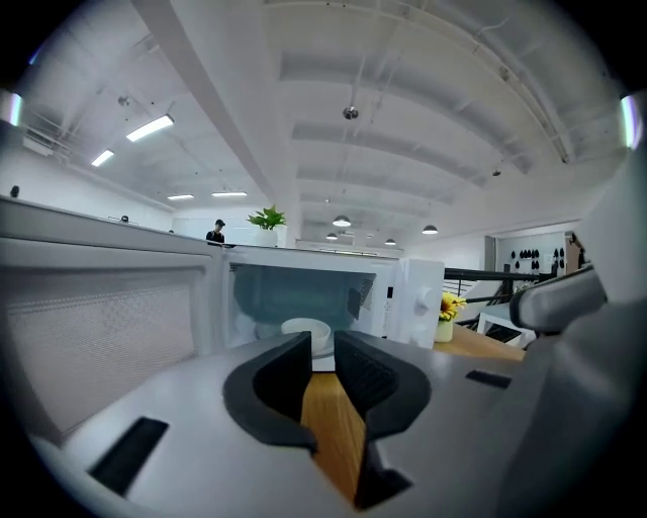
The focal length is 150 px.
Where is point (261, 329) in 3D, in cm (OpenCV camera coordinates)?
(-15.8, 17.6, 34.8)

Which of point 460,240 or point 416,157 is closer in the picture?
point 416,157

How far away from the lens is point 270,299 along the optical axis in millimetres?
502

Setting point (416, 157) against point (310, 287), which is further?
point (416, 157)

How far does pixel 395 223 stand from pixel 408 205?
1.023 meters

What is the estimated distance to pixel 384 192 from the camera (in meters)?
4.289

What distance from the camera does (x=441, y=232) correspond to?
493.7 cm

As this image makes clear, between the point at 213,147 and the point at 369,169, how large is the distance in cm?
367.1

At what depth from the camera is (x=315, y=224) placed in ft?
20.261

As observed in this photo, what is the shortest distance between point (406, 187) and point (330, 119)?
9.663ft

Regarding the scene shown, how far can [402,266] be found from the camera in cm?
27.4

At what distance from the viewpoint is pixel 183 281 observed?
6.26 inches

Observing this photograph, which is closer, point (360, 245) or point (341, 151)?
point (341, 151)

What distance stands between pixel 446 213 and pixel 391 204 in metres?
2.213

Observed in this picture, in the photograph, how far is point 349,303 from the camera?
1.516ft

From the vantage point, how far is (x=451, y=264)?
4538 mm

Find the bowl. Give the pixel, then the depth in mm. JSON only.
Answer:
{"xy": [319, 335], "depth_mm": 292}

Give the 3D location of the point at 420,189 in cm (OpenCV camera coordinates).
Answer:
(290.2, -212.0, 395.5)
